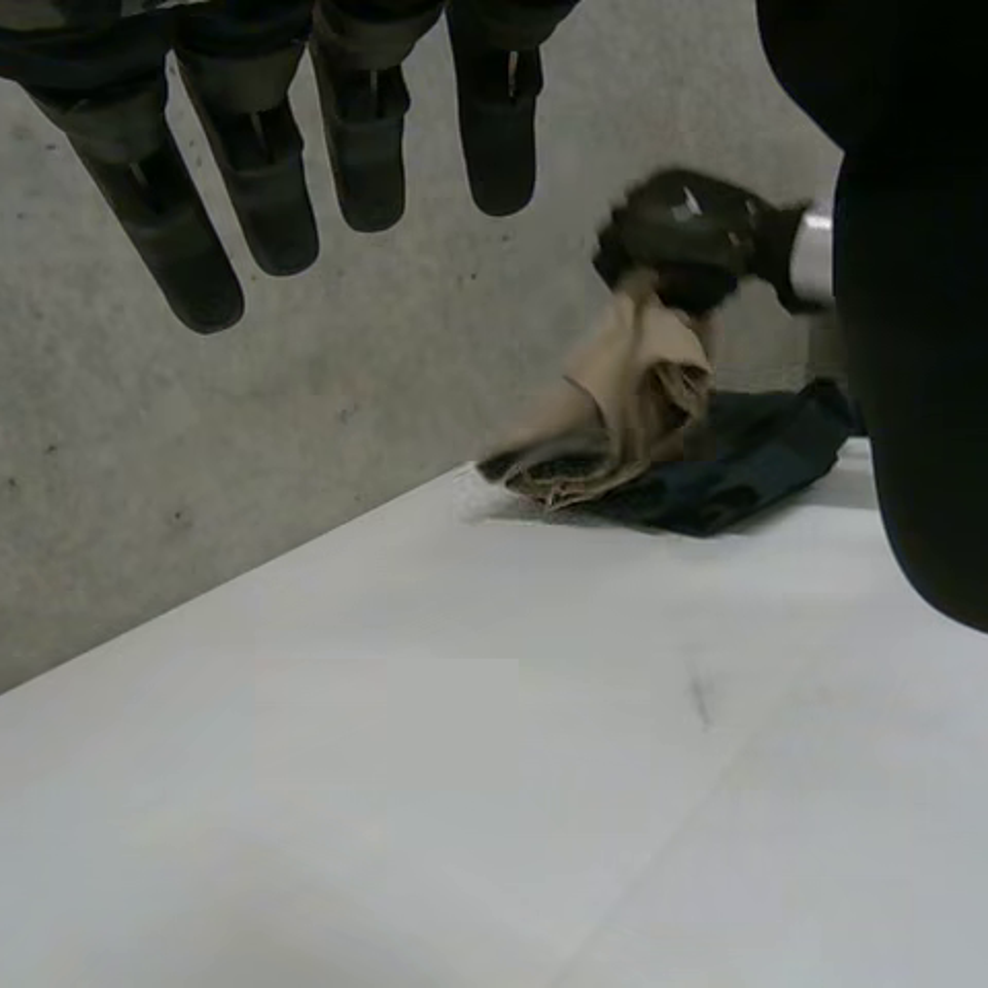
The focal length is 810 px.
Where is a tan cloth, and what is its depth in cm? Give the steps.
Pixel: (626, 402)
Opposite edges: (564, 374), (668, 458)
Apparent size = √((668 − 564)² + (458 − 374)²) = 134 px
Real size ≈ 10.6 cm
Distance from the camera = focal length × real size / apparent size = 810 × 10.6 / 134 = 64.1 cm
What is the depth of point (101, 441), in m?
0.67
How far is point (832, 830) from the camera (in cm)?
31.4
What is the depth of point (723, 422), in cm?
67.5
